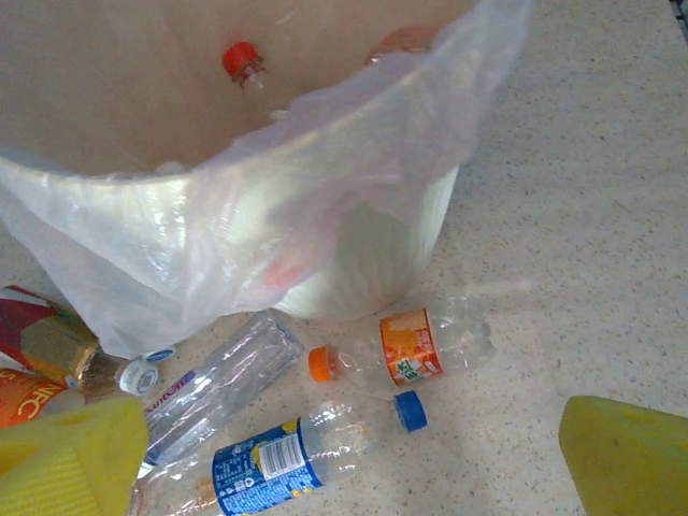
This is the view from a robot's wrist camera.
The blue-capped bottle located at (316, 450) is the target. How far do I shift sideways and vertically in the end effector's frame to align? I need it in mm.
Left by 25 millimeters / down by 205 millimeters.
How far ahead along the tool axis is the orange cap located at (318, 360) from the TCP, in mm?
Around 224 millimeters.
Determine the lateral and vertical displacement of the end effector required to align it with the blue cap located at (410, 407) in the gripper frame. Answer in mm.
Right by 49 millimeters / down by 177 millimeters.
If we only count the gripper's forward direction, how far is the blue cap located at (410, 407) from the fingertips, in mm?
Around 178 millimeters.
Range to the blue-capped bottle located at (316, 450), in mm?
Around 328 millimeters.
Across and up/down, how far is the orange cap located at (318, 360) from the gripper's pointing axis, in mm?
Left by 26 millimeters / down by 168 millimeters.
